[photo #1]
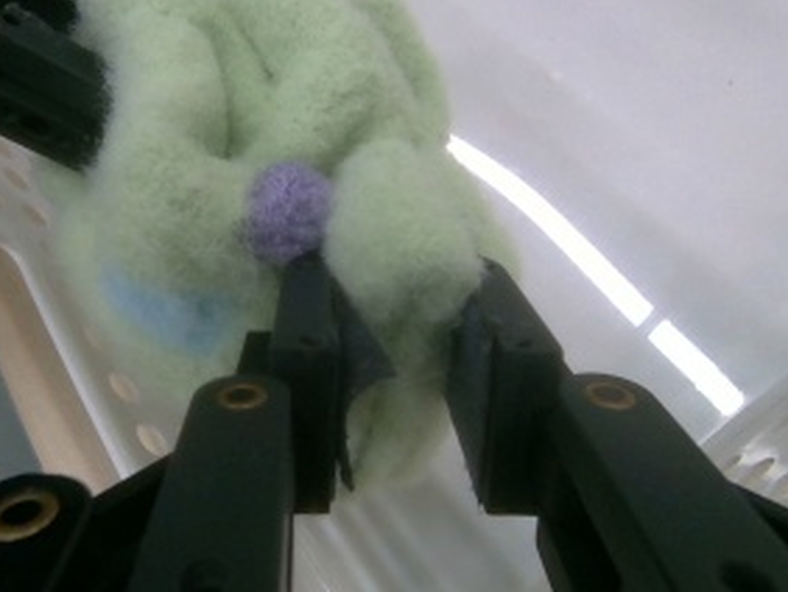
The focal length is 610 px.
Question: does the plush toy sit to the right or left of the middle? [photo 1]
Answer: Left.

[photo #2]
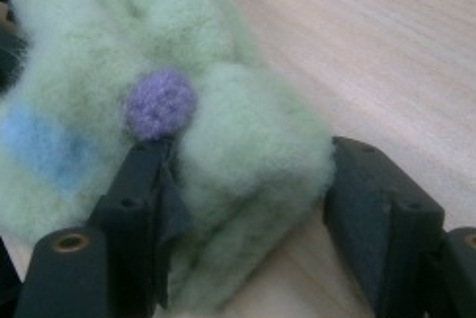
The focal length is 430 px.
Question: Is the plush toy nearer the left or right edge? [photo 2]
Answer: Left.

